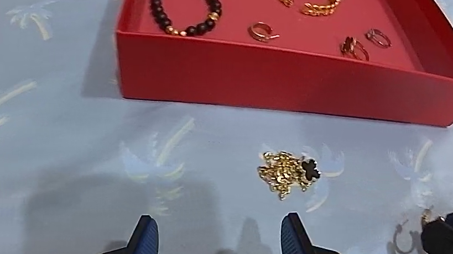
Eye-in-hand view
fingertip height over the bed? 1.1 inches
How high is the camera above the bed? 6.1 inches
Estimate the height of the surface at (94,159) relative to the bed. 0.0 inches
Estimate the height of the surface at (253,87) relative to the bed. 0.8 inches
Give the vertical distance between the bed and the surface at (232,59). 1.5 inches
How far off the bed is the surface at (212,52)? 1.6 inches
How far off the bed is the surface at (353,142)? 0.0 inches
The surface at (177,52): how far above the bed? 1.6 inches
